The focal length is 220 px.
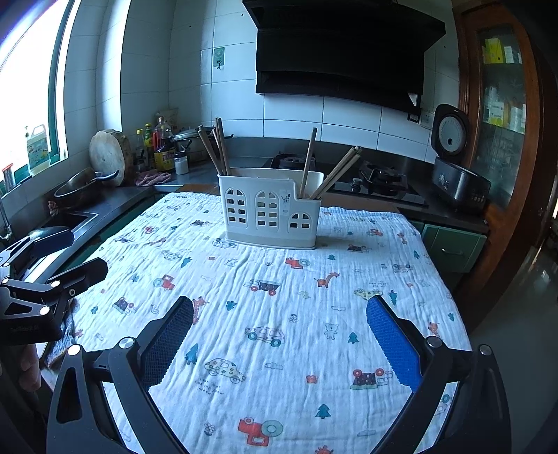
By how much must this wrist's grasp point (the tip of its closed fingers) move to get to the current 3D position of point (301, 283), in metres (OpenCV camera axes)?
(0.037, 0.038, 0.220)

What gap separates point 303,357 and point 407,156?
1.264m

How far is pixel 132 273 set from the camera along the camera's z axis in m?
0.347

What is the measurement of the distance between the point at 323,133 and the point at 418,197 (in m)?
0.624

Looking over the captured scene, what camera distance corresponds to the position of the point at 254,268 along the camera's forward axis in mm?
378

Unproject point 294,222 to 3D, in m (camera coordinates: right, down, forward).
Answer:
(0.031, -0.028, 0.406)

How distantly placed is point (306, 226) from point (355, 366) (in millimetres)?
265

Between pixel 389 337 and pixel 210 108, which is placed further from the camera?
pixel 210 108

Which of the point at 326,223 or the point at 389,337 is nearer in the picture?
the point at 389,337

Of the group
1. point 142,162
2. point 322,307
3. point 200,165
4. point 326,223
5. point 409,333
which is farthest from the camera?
point 200,165

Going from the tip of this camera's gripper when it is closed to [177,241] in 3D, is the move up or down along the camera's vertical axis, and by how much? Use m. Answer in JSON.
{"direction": "up", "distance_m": 0.028}

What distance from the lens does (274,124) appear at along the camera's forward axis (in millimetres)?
1108

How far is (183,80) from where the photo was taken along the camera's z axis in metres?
0.997

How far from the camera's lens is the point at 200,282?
1.130 feet

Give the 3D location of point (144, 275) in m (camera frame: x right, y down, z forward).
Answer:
(-0.255, 0.071, 0.348)

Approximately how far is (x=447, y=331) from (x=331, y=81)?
115.0 cm

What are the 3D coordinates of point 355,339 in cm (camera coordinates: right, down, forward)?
(10.6, 13.9, 25.7)

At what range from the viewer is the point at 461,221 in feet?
2.170

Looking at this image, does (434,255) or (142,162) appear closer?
(434,255)

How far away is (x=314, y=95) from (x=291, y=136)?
0.917 feet

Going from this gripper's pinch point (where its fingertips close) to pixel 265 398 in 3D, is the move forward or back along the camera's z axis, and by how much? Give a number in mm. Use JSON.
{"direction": "forward", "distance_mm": 62}

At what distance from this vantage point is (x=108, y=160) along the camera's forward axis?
0.739 m

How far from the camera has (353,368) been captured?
221mm

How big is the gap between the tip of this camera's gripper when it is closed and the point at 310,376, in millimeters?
159

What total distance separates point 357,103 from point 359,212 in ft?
2.561

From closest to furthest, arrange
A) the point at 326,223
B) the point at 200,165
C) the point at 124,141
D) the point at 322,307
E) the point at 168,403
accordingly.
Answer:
the point at 168,403 < the point at 322,307 < the point at 326,223 < the point at 124,141 < the point at 200,165

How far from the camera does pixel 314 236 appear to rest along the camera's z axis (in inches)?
16.64
